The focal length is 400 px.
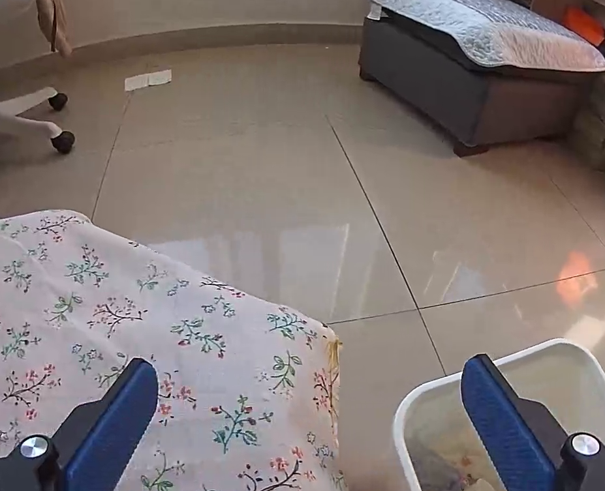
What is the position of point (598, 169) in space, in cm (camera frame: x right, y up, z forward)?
(96.8, 25.6, 104.4)

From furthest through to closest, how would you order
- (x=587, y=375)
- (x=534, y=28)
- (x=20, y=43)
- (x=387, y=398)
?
(x=20, y=43) → (x=534, y=28) → (x=387, y=398) → (x=587, y=375)

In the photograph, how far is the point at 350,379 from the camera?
56.3 cm

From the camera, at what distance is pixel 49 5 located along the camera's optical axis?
828 millimetres

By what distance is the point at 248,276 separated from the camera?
2.260 feet

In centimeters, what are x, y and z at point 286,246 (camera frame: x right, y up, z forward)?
(-2.9, -0.2, 74.0)

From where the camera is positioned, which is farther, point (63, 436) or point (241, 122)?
point (241, 122)

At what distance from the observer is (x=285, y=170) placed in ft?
2.951

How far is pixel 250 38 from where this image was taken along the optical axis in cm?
149.0

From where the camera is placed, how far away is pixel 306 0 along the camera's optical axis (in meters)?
1.433

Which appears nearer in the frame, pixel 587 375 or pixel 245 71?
pixel 587 375

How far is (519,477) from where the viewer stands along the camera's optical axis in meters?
0.071

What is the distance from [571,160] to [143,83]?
144.7 centimetres

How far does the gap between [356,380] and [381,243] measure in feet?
0.948

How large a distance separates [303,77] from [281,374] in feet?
3.940

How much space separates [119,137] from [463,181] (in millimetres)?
901

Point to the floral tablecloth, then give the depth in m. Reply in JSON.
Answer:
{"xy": [162, 345], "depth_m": 0.296}

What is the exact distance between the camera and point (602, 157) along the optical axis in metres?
1.009
